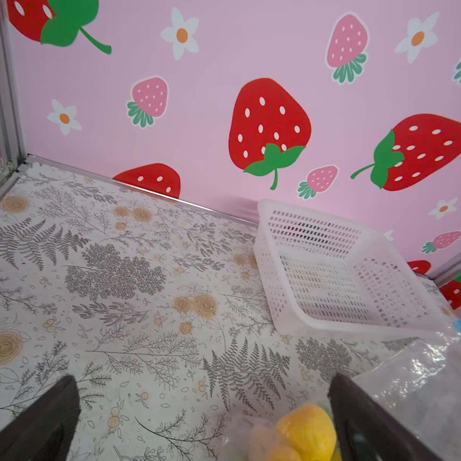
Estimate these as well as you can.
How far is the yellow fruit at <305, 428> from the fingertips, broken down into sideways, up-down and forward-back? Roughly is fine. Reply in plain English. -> 10 centimetres to the right, 17 centimetres down and 8 centimetres forward from the fingertips.
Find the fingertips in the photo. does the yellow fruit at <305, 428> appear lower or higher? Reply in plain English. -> The yellow fruit at <305, 428> is lower in the photo.
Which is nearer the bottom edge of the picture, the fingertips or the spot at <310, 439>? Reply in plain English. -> The spot at <310, 439> is nearer the bottom of the picture than the fingertips.
